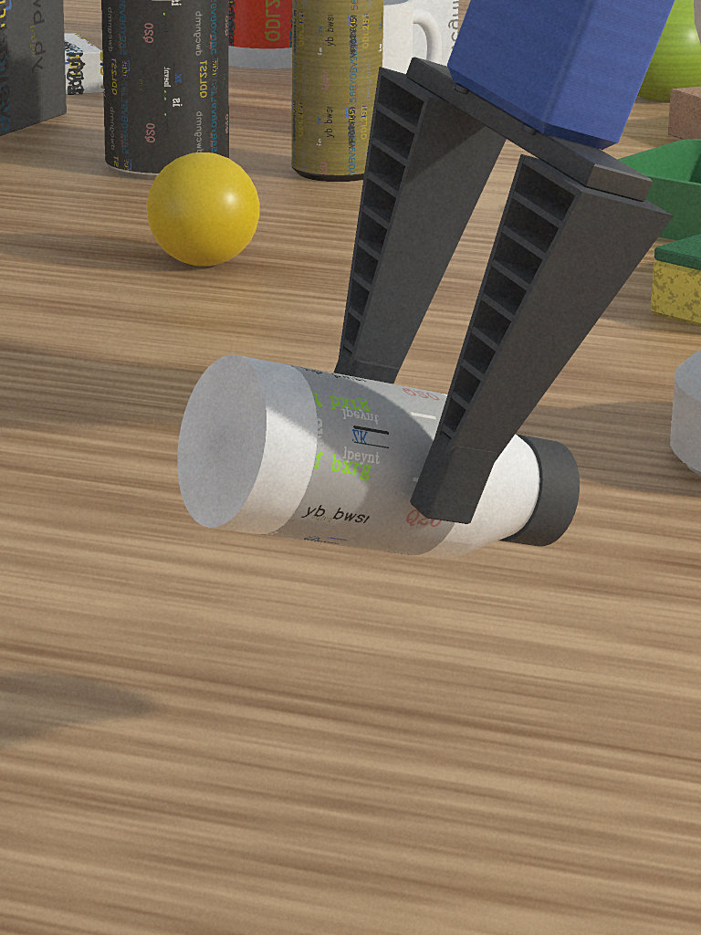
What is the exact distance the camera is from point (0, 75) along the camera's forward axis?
137.7 cm

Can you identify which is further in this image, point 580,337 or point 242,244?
point 242,244

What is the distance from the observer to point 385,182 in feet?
1.914

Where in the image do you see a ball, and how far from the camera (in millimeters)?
(203, 209), 1069 millimeters

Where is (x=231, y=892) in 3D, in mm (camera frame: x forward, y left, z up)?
(547, 30, -107)

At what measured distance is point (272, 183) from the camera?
4.187 ft

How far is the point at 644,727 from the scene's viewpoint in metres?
0.635

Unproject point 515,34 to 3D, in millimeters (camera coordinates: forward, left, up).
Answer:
(541, -41, 107)

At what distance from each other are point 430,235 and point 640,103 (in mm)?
976

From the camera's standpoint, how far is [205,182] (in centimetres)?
107.0

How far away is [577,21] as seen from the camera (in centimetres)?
52.0

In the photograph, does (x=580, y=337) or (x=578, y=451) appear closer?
(x=580, y=337)

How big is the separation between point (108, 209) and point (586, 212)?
28.75 inches

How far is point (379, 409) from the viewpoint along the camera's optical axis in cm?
55.9

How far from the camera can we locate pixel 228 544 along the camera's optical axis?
760 mm

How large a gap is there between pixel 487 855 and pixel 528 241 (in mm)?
160

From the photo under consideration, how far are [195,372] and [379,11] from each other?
398 mm

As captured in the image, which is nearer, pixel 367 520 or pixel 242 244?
pixel 367 520
